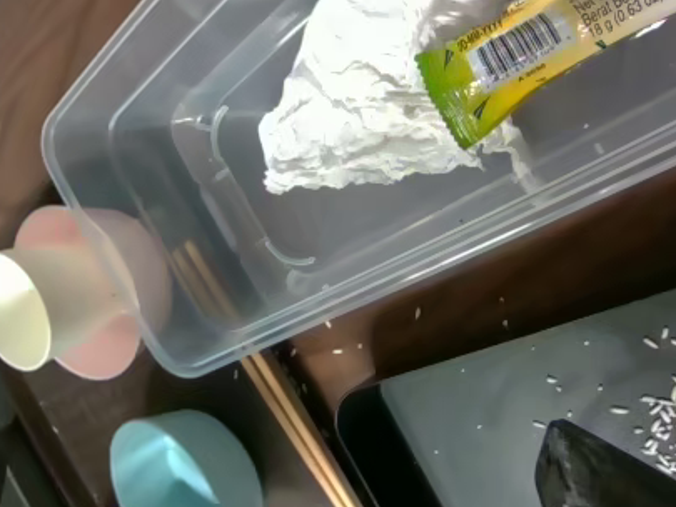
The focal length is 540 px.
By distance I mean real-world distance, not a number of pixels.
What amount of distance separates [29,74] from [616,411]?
415mm

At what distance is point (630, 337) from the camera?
0.831ft

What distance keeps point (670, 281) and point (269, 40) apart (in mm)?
212

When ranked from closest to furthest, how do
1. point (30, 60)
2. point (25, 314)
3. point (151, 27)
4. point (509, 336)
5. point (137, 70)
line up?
point (151, 27) → point (137, 70) → point (509, 336) → point (25, 314) → point (30, 60)

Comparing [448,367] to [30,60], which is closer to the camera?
[448,367]

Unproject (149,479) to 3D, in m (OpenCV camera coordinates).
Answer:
(-0.138, 0.166, 0.377)

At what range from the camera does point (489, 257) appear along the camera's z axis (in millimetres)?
270

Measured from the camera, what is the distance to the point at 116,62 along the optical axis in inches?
8.18

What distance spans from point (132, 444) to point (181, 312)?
0.593 feet

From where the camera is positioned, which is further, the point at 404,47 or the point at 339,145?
the point at 339,145

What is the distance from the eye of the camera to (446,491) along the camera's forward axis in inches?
12.31

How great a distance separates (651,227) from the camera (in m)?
0.241

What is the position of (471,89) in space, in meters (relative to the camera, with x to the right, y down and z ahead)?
(0.049, -0.061, 0.212)

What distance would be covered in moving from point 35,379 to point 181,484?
185mm

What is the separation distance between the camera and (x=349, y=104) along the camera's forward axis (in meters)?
0.251

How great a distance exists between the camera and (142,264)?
9.70 inches

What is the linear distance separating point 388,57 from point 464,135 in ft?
0.167

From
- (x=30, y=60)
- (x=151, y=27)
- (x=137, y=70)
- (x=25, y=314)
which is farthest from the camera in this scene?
(x=30, y=60)

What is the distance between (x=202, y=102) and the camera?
0.984 ft

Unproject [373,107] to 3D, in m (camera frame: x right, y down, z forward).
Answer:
(0.015, -0.065, 0.249)

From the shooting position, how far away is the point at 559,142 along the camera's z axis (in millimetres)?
239

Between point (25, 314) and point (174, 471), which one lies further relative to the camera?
point (174, 471)

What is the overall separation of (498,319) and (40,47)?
13.50 inches
